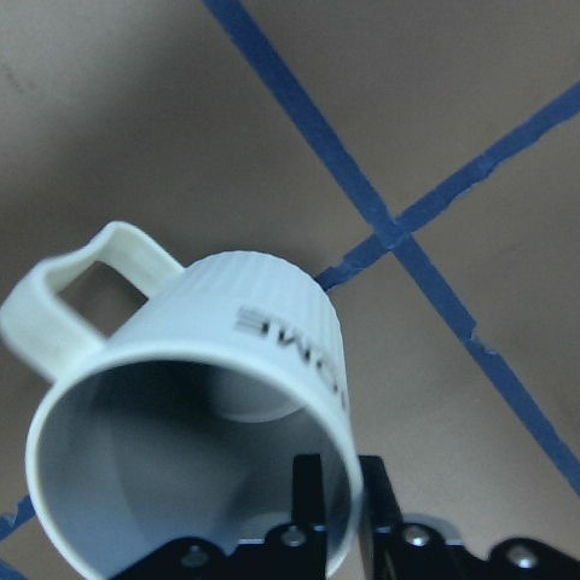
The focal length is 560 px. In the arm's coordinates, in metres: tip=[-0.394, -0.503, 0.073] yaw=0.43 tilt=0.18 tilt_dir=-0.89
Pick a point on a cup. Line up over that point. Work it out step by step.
Cup: at (134, 434)
Spot straight below the gripper: (333, 479)
Gap right in the image ≈ -0.066 m
Gap up in the image ≈ 0.000 m
Image right, in the arm's axes = (cos(yaw), sin(yaw)) = (cos(0.43), sin(0.43)) = (0.909, 0.417)
Image up, in the arm's axes = (-sin(yaw), cos(yaw)) = (-0.417, 0.909)
Move = gap right × image right + gap up × image up = -0.066 × (0.909, 0.417) + 0.000 × (-0.417, 0.909) = (-0.060, -0.028) m
New position = tip + move = (-0.394, -0.503) + (-0.060, -0.028) = (-0.454, -0.531) m
Distance to move = √((-0.060)² + (-0.028)²) = 0.066 m
Lined up already (within 0.02 m)? 0.066 ≥ 0.02, so no
